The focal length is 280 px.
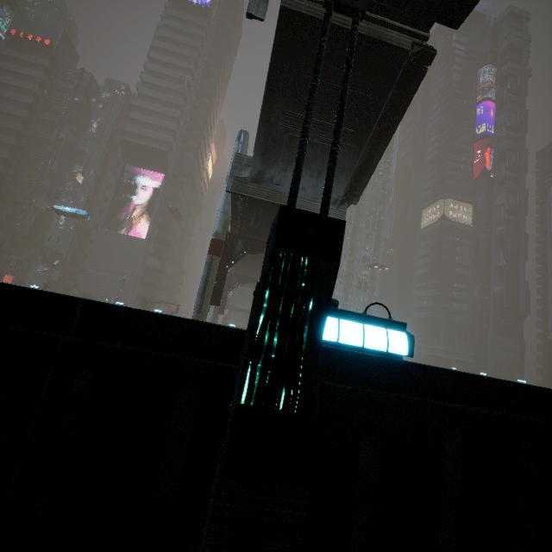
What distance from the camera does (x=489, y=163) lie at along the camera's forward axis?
242ft

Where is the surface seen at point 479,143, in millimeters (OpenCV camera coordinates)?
(56851, -37056, 77250)

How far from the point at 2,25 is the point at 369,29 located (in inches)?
3944

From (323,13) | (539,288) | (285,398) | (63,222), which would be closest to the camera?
(285,398)

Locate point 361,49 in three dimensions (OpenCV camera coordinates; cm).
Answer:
(271, -715, 872)

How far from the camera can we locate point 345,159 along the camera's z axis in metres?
11.2

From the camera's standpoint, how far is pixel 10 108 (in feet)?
173

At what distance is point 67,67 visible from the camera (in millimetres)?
57500

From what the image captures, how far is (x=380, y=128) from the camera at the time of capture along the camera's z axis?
33.8ft

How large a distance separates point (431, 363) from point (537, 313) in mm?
36467

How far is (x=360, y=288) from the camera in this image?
6331 centimetres

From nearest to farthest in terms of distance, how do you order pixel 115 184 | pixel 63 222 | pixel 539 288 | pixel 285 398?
1. pixel 285 398
2. pixel 63 222
3. pixel 115 184
4. pixel 539 288

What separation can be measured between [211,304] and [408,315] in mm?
70860

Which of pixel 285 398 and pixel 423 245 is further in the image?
pixel 423 245

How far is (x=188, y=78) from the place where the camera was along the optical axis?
58.5 metres

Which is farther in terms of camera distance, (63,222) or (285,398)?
(63,222)

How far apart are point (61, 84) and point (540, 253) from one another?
124 meters

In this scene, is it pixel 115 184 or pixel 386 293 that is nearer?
pixel 115 184

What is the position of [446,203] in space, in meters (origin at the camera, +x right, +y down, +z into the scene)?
(45.13, -19.08, 73.12)

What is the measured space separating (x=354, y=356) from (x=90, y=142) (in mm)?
72738

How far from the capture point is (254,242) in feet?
60.9

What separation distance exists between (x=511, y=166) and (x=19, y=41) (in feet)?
374

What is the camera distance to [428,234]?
76.0m
